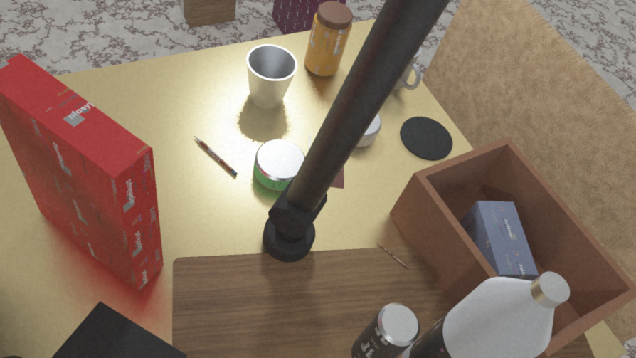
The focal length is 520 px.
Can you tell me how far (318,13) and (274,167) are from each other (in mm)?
301

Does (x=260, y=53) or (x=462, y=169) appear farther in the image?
(x=260, y=53)

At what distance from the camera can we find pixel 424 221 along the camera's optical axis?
788 millimetres

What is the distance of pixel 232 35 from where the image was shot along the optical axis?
203.9 cm

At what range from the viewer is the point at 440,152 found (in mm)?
965

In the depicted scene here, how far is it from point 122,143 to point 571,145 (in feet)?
3.117

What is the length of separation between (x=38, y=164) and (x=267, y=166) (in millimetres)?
336

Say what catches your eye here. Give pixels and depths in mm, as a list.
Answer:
- can (277, 163): 837 mm
- pen (217, 156): 854 mm
- box (83, 170): 521 mm
- cup (271, 68): 949 mm

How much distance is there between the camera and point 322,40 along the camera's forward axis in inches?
37.28

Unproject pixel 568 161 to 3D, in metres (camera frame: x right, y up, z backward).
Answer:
(0.546, 0.039, -1.127)

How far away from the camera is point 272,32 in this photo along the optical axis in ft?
6.883

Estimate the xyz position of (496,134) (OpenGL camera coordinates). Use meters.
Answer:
(0.446, 0.110, -1.295)

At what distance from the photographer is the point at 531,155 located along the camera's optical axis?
3.985ft

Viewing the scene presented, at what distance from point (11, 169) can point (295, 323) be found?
483 millimetres

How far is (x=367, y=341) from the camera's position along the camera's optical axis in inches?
25.69

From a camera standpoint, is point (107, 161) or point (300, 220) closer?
point (107, 161)

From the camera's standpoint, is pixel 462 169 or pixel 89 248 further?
pixel 462 169

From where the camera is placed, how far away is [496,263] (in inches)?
29.58
